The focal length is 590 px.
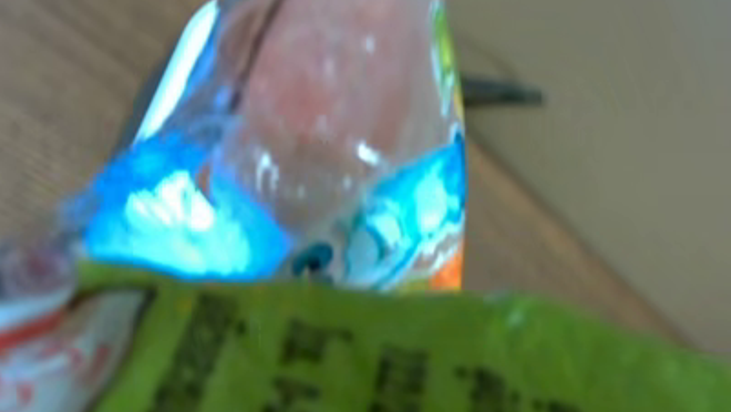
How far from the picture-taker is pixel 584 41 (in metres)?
0.25

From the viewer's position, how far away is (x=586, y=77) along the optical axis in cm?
27.1

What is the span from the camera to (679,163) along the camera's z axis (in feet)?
0.97

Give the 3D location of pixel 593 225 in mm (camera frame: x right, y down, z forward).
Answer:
(143, 12, 372)

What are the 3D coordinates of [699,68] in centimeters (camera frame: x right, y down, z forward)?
(13.7, -5.7, 24.3)

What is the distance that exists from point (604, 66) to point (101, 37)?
0.21m

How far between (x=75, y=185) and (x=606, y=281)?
35.5 cm

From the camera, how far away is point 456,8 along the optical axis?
0.868ft

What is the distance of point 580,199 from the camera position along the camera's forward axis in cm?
35.3

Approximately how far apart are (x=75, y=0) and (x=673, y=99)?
24.9 cm

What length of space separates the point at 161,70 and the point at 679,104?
0.22m

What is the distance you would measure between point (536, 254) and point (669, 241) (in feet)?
0.26

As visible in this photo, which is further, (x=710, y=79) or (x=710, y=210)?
(x=710, y=210)

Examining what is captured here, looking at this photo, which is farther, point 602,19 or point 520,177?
point 520,177

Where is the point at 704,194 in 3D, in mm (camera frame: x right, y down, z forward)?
(177, -6, 308)

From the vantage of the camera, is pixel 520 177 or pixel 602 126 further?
pixel 520 177

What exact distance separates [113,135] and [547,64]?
0.622ft

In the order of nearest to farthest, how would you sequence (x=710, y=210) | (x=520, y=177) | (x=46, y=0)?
(x=46, y=0) → (x=710, y=210) → (x=520, y=177)

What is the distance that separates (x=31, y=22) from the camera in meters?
0.20

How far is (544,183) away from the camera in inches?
13.92

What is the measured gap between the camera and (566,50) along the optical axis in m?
0.26

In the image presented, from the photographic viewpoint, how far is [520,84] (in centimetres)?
29.0

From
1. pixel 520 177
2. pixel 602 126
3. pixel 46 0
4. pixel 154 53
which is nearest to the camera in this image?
pixel 46 0
